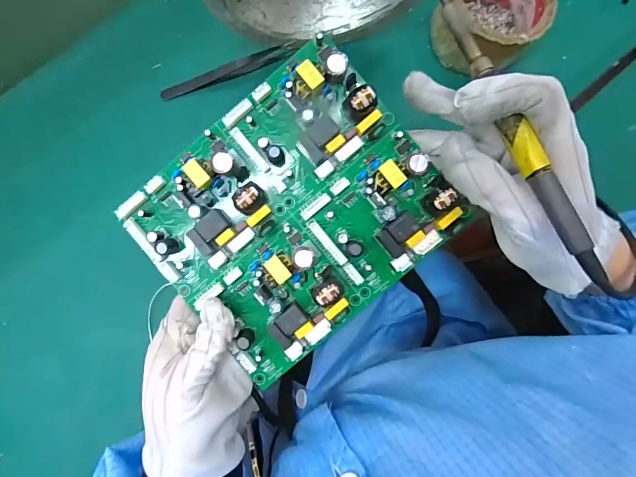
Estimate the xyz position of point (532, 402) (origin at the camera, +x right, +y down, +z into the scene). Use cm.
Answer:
(12.0, 9.3, 21.4)

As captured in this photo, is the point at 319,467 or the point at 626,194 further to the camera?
the point at 626,194

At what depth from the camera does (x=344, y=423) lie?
26.2cm

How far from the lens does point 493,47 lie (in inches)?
12.20

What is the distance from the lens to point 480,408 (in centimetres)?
22.3

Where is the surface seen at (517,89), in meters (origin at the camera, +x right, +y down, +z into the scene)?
(0.103, -0.077, 0.197)

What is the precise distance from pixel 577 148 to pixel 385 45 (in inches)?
8.41

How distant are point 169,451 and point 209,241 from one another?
128 millimetres

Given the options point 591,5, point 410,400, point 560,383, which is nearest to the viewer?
point 560,383

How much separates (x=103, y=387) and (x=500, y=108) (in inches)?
18.22

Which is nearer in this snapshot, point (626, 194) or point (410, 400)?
point (410, 400)

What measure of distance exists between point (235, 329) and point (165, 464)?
0.087 m

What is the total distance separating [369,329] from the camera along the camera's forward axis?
429 millimetres

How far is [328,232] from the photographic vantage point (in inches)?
10.13

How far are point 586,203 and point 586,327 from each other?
0.357 ft

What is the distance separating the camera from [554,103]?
201 millimetres

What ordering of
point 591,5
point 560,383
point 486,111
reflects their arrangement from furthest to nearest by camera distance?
point 591,5 → point 560,383 → point 486,111

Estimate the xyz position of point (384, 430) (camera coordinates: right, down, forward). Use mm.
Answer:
(42, 125, 241)

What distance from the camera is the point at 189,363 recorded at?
227 mm

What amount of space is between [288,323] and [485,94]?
17.8cm

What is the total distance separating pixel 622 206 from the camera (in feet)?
1.237

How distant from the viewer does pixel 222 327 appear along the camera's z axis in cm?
23.8

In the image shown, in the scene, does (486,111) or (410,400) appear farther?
(410,400)
